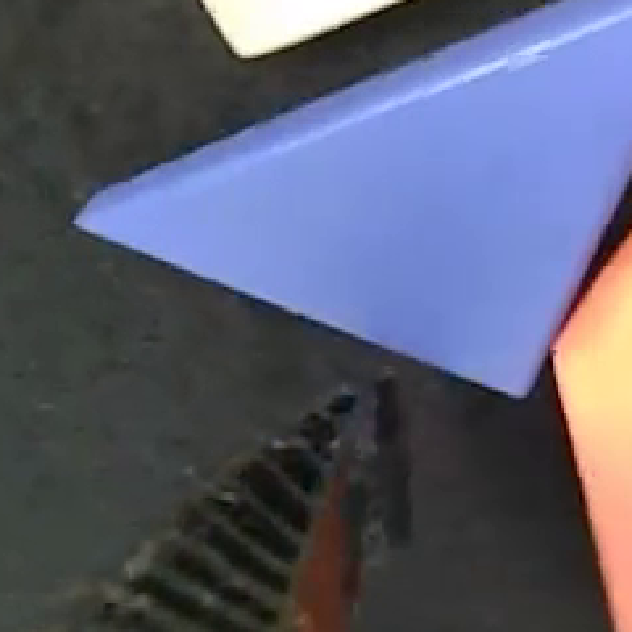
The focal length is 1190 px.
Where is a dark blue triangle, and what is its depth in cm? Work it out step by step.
Position in the image: (422, 211)
Edge pixels: (396, 70), (526, 387)
Span in pixels = √((526 - 396)² + (387 - 70)²) = 343 px
True span ≈ 3.4 cm
Depth = focal length × true span / span in pixels = 1190 × 3.4 / 343 = 11.8 cm
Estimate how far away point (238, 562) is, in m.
0.098
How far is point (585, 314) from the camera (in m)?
0.117
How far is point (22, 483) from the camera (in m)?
0.148
